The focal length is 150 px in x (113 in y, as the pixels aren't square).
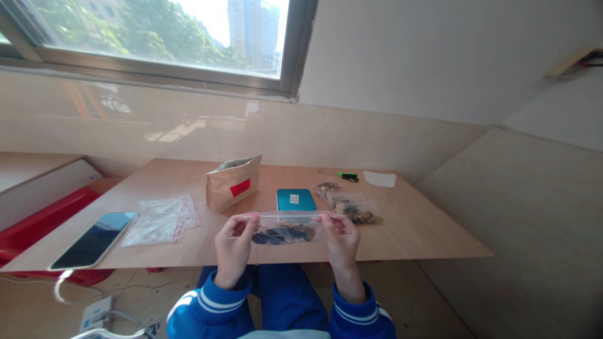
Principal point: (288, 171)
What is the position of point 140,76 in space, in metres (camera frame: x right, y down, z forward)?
(-0.455, -0.388, 0.464)

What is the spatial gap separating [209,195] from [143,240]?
197mm

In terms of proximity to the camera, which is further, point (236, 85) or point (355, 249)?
point (236, 85)

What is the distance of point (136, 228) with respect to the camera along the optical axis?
15.07 inches

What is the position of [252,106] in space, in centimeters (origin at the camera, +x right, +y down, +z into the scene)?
(-28.8, -68.6, 120.6)

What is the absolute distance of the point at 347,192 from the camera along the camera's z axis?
23.82 inches

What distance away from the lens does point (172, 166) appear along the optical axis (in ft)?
2.178

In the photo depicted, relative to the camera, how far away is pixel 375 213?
52.6 cm

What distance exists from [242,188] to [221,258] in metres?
0.263

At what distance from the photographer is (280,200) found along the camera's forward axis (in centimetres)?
52.5

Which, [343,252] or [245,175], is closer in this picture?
[343,252]

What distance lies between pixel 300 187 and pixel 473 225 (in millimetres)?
1123

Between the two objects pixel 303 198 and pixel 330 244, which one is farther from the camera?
pixel 303 198

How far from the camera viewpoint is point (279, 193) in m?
0.554

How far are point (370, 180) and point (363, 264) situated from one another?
66.5 centimetres

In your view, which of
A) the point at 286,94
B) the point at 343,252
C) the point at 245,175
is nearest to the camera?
the point at 343,252

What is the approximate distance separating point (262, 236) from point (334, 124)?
579mm

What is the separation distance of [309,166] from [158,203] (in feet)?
2.035

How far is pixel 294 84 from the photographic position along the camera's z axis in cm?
50.2

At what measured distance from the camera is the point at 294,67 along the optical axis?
46.6cm

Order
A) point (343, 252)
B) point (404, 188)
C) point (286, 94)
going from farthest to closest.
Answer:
point (404, 188)
point (286, 94)
point (343, 252)

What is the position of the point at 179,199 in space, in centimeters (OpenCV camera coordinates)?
(-35.4, 12.7, 49.2)

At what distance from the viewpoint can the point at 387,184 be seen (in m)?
0.710
